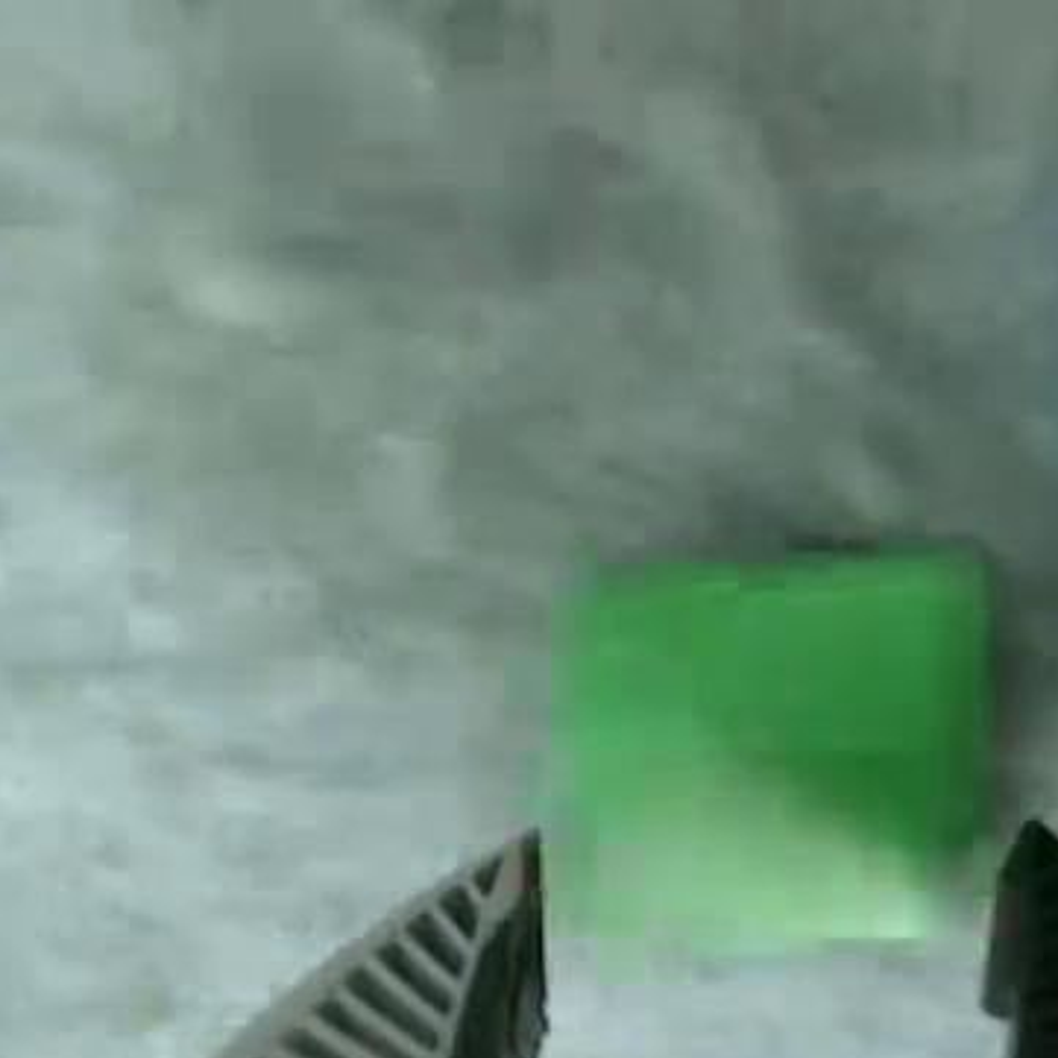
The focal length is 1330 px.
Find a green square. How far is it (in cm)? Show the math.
Location: (766, 763)
Opposite edges: (766, 567), (766, 951)
Size in the image = 951 − 567 = 384 px
Actual size ≈ 3.5 cm
Depth = focal length × actual size / size in the image = 1330 × 3.5 / 384 = 12.1 cm
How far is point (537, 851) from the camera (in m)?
0.126
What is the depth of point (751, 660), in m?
0.114
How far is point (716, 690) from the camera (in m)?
0.115
